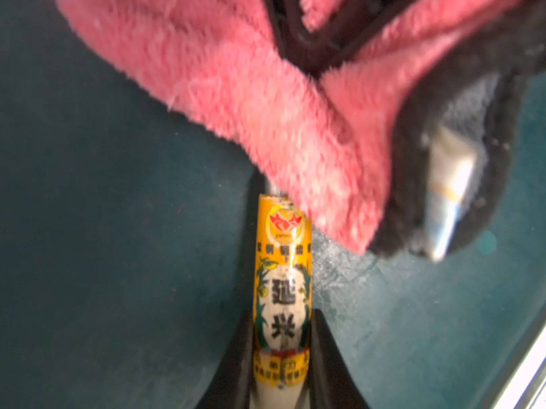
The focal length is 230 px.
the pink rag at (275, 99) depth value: 7 cm
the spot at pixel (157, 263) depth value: 9 cm
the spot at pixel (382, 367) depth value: 11 cm
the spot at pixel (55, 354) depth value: 9 cm
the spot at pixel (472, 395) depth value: 11 cm
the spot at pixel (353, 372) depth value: 10 cm
